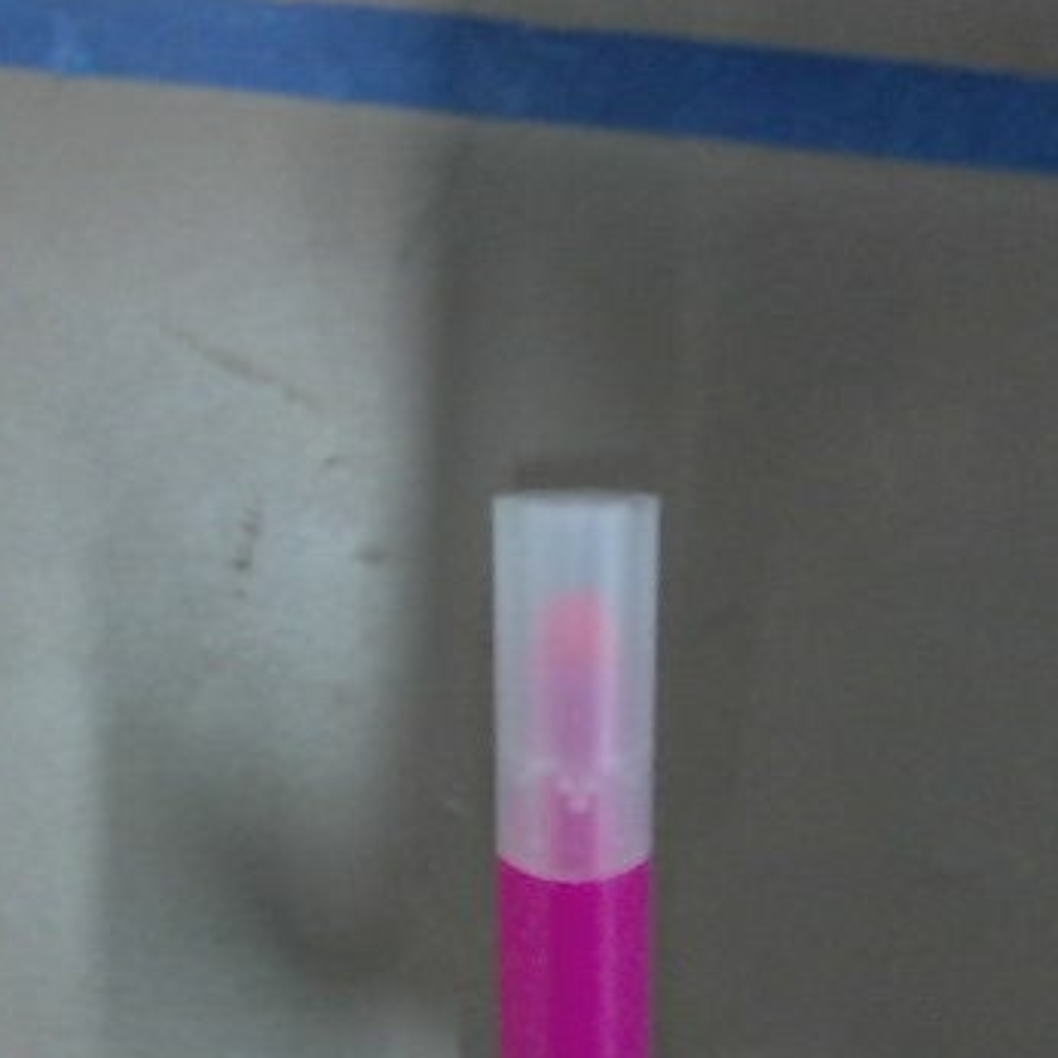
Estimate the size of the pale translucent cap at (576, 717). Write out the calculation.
True span ≈ 3.8 cm
Opposite edges: (576, 493), (576, 879)
Apparent span = 879 - 493 = 386 px
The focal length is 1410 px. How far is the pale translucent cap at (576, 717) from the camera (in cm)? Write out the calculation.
Distance = focal length × true span / apparent span = 1410 × 3.8 / 386 = 13.9 cm
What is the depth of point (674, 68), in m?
0.155
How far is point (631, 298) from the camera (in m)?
0.161
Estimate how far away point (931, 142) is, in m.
0.156
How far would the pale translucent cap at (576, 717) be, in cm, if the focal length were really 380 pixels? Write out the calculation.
Distance = focal length × true span / apparent span = 380 × 3.8 / 386 = 3.7 cm
